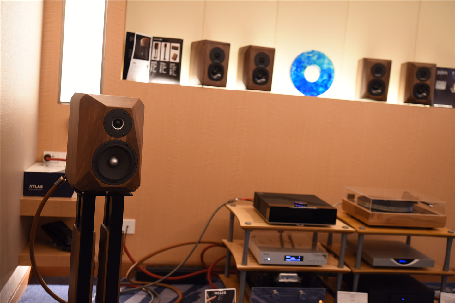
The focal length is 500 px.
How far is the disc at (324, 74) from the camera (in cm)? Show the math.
Edges: (312, 50), (312, 96)
Real span ≈ 29.5 cm
Span in the image = 96 - 50 = 46 px
Distance from the camera = focal length × real span / span in the image = 500 × 29.5 / 46 = 320.7 cm
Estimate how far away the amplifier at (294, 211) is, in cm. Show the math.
Edges: (253, 206), (337, 210)
Real span ≈ 44.8 cm
Span in the image = √((337 - 253)² + (210 - 206)²) = 84 px
Distance from the camera = focal length × real span / span in the image = 500 × 44.8 / 84 = 266.7 cm
